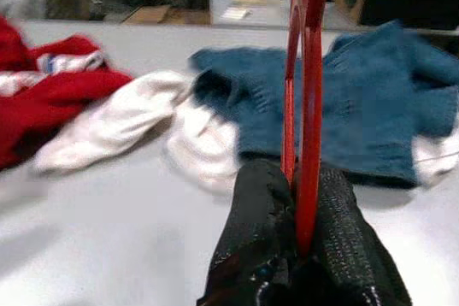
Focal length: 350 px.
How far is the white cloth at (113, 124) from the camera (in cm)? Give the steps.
Real size ≈ 17.0 cm
Endpoints: (39, 170), (189, 78)
Size in pixels = √((189 − 39)² + (170 − 78)²) = 176 px
Distance = focal length × real size ÷ size in pixels = 350 × 17.0 ÷ 176 = 33.8 cm
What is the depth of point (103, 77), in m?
0.38
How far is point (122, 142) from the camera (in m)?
0.32
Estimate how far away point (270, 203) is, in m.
0.07
